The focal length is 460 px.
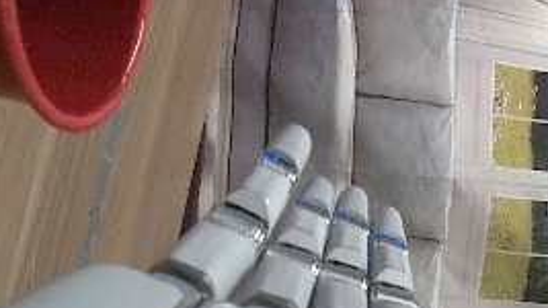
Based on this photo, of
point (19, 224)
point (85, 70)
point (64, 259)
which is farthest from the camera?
point (64, 259)

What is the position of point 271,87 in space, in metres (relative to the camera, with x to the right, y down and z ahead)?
(0.005, -0.086, 0.717)

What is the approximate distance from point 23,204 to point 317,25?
465 mm

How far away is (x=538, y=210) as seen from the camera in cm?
63.0

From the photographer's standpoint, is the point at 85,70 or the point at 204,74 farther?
the point at 204,74

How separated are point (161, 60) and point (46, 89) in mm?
312

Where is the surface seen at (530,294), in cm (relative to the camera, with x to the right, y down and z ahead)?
(39.8, 20.2, 63.3)

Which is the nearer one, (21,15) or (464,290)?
(21,15)

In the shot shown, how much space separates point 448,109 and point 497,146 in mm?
94

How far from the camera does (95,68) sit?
23.7 centimetres

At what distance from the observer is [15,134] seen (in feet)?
1.066

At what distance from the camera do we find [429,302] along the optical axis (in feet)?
2.178

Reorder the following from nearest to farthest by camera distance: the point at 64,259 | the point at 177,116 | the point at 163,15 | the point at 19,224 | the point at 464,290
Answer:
the point at 19,224
the point at 64,259
the point at 163,15
the point at 177,116
the point at 464,290

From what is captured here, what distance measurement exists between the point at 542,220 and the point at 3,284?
635 mm

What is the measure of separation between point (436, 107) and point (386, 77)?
8.4cm

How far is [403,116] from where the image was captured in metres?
0.671

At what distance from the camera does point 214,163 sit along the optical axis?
71.6 centimetres

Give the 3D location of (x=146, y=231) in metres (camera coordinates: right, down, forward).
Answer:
(-0.132, 0.083, 0.571)

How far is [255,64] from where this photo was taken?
0.725 meters

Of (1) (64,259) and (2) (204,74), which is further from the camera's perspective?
(2) (204,74)

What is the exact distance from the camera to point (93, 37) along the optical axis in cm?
24.4

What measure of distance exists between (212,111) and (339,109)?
7.03 inches

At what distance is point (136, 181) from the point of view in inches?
20.50
